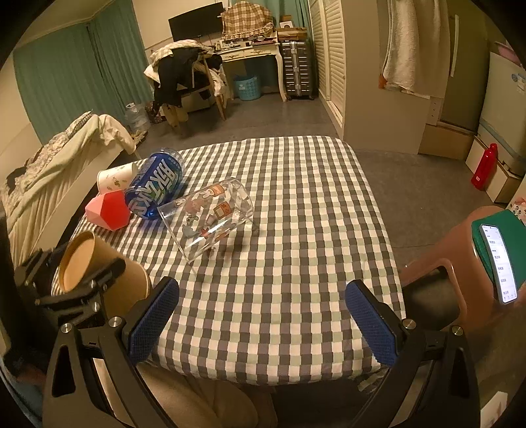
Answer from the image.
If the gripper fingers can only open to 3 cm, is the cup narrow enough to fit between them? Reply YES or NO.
NO.
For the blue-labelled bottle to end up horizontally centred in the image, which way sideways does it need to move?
Right.
